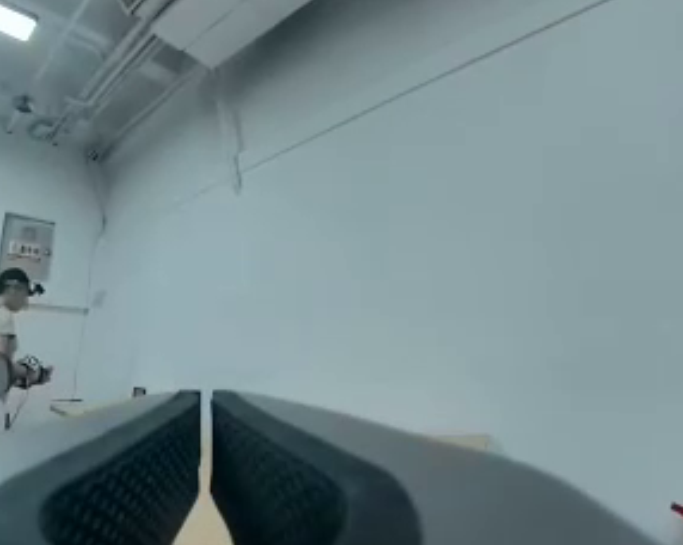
**Question:** Q: distance between the point at [335, 242] and the point at [261, 187] in feet?
**Answer:** 1.9

**Question:** Where along the depth axis is the point at [261, 187], counting from the camera in feet?
**Answer:** 6.6

**Question:** Please compute the straight-line distance between the point at [337, 338] and the point at [409, 366]. In feet, please.
**Answer:** 1.1

**Question:** Along the viewing direction, how far away is the point at [462, 139] in feet?
**Answer:** 5.0

**Question:** Can you see whether the point at [335, 242] or the point at [139, 278] is farther from the camera?
**Answer:** point at [139, 278]

